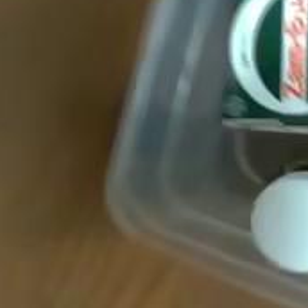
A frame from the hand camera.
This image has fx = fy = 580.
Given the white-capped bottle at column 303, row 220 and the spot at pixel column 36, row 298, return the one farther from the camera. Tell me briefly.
I'd go with the spot at pixel column 36, row 298.
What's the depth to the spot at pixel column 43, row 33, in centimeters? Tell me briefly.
The depth is 36.3 centimetres.
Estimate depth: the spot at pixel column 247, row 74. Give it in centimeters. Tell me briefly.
23.3 centimetres, roughly.
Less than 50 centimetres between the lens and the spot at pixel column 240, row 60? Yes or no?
yes
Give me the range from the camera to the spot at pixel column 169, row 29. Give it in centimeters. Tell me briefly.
That's 21.9 centimetres.
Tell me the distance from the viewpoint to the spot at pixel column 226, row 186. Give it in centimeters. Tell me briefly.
That's 28.7 centimetres.
